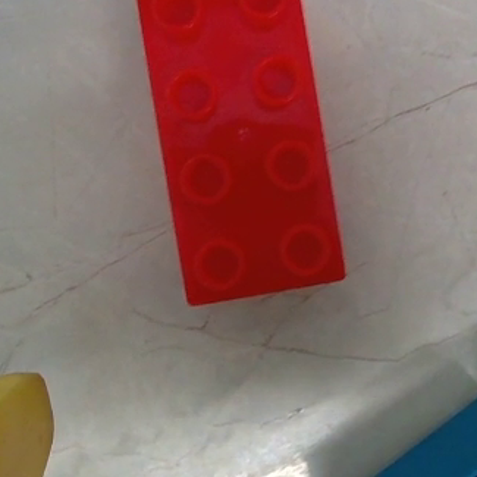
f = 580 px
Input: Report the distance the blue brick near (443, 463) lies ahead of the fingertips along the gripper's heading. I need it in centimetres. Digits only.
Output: 1.3
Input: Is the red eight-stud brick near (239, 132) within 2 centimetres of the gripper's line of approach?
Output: no
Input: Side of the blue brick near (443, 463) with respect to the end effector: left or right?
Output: right
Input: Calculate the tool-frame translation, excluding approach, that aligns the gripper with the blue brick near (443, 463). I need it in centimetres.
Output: 3.6 right and 3.1 down
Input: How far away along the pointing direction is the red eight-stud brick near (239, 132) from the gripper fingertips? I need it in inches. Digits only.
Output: 1.4
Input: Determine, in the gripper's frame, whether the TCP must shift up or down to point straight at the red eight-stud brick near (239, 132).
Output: up
